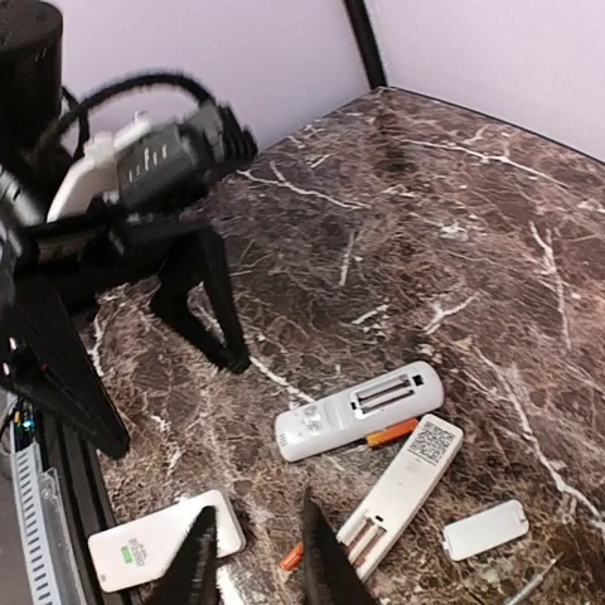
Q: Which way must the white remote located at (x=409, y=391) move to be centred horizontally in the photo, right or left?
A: Left.
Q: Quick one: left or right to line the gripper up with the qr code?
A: Right.
